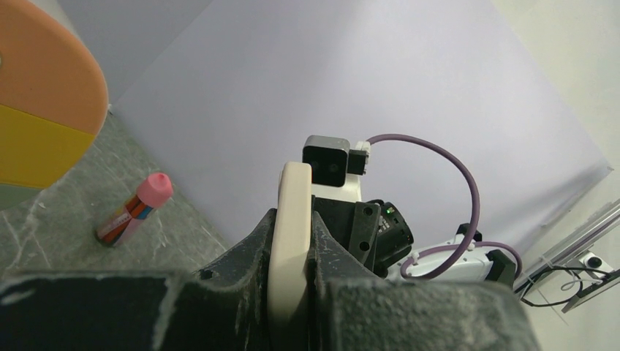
Which one is farther, camera-wise: the spot at 392,308 or the spot at 50,14? Return JSON.

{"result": "spot at 50,14"}

Which one is farther, camera-wise: the spot at 315,31 or the spot at 258,313? Return JSON.

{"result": "spot at 315,31"}

Which one is farther, camera-wise: the spot at 327,124 or the spot at 36,322? Return JSON.

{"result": "spot at 327,124"}

